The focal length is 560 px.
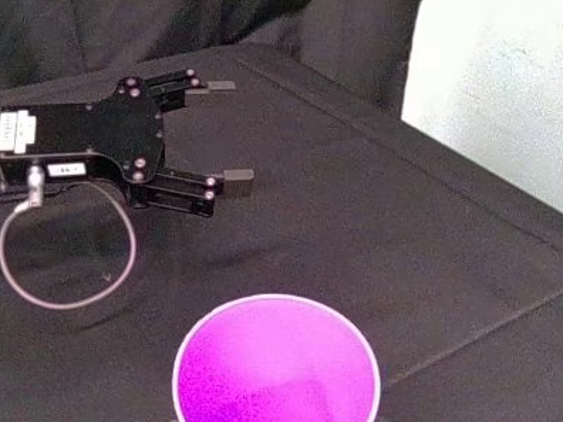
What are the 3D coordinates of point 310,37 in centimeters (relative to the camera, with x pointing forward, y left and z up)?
(88.5, -4.3, 26.3)

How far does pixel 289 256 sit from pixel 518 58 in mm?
548

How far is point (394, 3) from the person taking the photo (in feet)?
2.622

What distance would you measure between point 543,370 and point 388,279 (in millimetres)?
117

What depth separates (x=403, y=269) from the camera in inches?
16.72

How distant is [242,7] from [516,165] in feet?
1.516

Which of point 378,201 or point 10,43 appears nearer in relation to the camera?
point 378,201

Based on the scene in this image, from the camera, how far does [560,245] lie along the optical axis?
1.476ft

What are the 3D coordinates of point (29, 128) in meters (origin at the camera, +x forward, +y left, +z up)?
(0.326, 0.149, 0.049)

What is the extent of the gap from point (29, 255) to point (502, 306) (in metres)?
0.358

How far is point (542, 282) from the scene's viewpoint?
0.414 m

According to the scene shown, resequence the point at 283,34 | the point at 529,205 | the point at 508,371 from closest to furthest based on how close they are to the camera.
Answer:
the point at 508,371
the point at 529,205
the point at 283,34

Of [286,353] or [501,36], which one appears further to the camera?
[501,36]

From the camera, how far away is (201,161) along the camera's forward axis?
1.820 feet

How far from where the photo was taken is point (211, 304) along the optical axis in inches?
15.37

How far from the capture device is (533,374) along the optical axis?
0.345 meters

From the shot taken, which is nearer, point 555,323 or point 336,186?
point 555,323

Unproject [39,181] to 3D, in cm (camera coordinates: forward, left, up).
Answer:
(31.6, 14.0, 1.7)

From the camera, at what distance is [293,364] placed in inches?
7.09

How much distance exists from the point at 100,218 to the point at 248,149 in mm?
171

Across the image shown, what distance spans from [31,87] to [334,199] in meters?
0.452

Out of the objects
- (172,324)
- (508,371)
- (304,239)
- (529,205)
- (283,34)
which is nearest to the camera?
(508,371)

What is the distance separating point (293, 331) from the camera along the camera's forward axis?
0.175 meters
